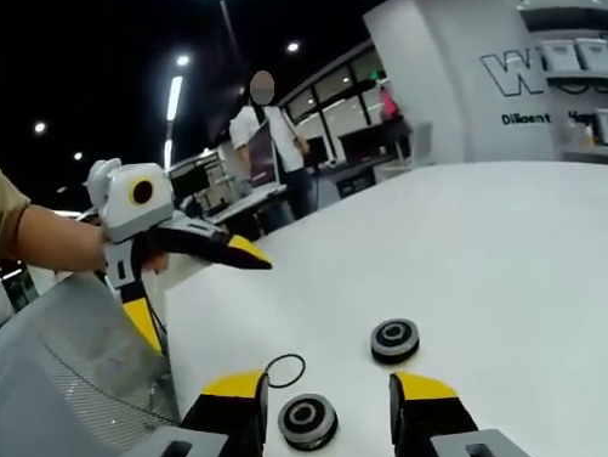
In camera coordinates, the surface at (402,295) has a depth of 27 cm.
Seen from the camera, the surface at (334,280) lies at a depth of 36 cm.
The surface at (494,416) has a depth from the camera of 9 cm.
